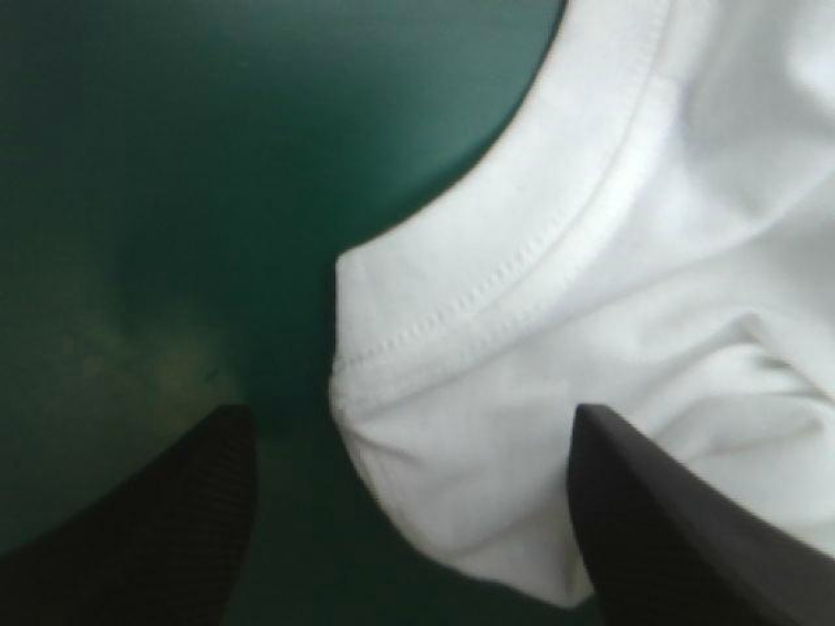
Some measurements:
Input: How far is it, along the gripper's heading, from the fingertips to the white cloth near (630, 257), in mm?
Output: 17 mm
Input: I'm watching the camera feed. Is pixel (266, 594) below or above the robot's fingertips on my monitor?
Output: Below
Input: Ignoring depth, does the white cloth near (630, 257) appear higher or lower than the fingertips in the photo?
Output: Higher
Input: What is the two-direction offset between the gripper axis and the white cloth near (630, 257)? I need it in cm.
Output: Right: 4.1 cm / up: 3.2 cm
